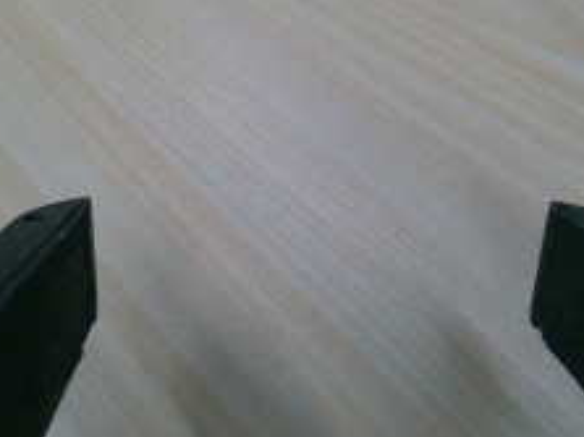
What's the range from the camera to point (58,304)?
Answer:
The camera is 79 mm from point (58,304).
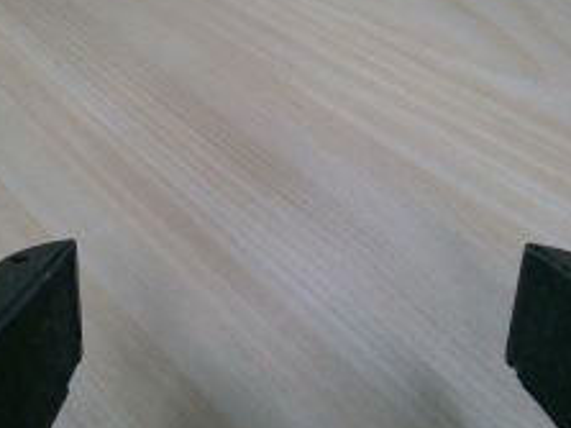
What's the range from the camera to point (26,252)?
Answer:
The camera is 85 mm from point (26,252).
